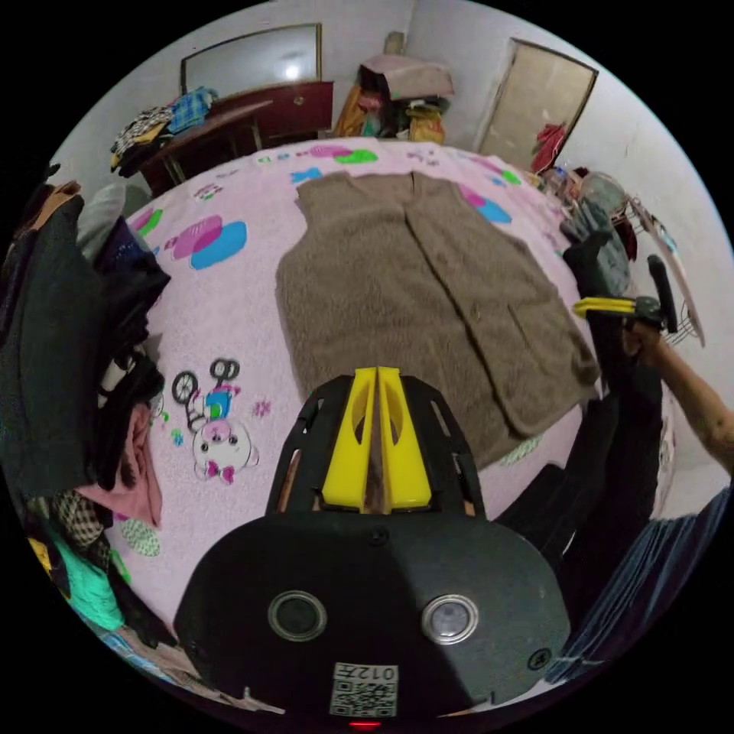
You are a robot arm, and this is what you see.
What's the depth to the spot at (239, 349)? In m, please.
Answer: 0.264m
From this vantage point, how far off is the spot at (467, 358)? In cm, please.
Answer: 27.5cm
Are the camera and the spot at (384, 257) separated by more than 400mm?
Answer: no
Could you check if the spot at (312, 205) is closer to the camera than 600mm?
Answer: yes
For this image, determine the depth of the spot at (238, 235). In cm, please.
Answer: 31.9cm
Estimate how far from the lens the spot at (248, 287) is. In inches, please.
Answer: 11.4in
